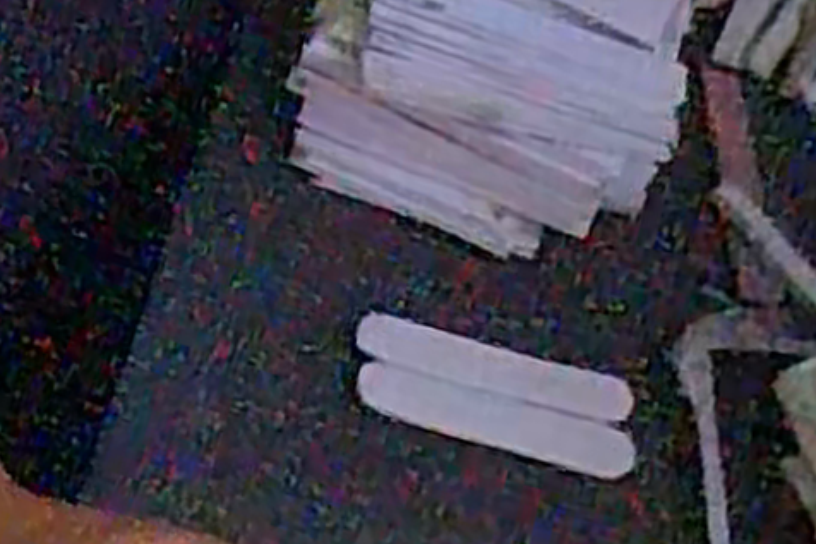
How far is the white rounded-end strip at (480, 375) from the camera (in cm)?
43.7
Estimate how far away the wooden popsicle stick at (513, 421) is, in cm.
43.0
